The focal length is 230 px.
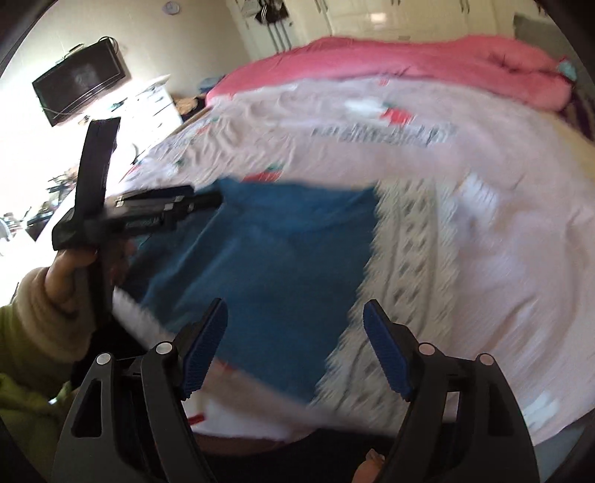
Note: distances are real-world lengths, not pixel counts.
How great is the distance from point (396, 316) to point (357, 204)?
106mm

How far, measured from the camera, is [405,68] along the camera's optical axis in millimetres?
467

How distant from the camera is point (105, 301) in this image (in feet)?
0.553

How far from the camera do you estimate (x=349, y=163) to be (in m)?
0.290

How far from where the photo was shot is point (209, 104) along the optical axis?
910 mm

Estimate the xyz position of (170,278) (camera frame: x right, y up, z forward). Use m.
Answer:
(-0.145, -0.039, 0.235)

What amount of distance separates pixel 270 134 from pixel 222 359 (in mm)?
416

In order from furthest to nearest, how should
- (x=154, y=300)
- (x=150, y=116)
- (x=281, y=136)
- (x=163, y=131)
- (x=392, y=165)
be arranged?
(x=163, y=131)
(x=150, y=116)
(x=281, y=136)
(x=392, y=165)
(x=154, y=300)

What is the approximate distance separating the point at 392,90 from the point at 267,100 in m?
0.379

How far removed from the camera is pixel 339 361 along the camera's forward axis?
0.452 feet

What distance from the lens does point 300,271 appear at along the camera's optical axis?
0.191 m

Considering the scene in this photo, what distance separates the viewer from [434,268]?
137 mm

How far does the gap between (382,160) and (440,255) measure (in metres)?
0.180

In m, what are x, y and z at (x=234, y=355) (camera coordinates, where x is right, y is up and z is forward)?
(-0.050, -0.091, 0.167)

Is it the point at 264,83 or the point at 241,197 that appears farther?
the point at 264,83

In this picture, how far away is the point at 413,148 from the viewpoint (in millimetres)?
271

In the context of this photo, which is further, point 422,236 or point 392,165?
point 392,165

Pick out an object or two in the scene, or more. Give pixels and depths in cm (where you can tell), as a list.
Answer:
- denim [279,253]: 21.1 cm
- lace [405,253]
- white dresser [156,100]: 125.1 cm
- wall TV [80,93]
